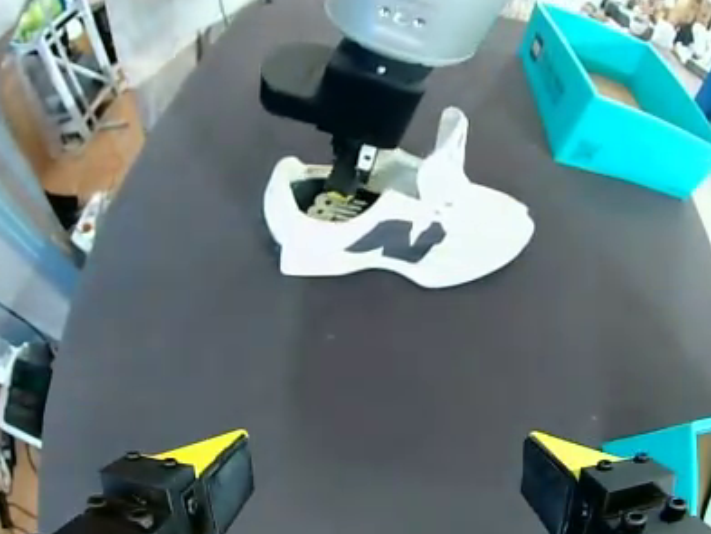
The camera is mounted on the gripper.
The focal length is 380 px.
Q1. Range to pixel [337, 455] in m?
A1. 0.323m.

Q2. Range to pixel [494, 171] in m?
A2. 0.497m.

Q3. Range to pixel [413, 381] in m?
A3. 0.358m.

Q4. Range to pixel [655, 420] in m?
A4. 0.324m.

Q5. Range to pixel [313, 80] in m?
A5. 0.242m.

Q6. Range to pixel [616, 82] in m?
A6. 0.669m.

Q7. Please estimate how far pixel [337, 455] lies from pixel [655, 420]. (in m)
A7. 0.378m.

